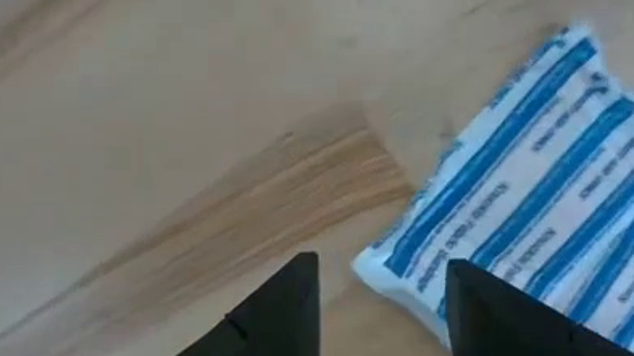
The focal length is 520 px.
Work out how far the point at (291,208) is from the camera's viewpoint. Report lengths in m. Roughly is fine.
0.14 m.
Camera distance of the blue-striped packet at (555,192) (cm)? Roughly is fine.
14 cm.
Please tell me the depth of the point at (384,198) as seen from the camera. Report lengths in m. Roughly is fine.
0.14 m.
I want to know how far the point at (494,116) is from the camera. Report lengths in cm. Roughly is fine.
13 cm.
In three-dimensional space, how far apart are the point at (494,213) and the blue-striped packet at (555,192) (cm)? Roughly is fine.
2 cm.
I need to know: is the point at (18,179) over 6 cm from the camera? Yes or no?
Yes.
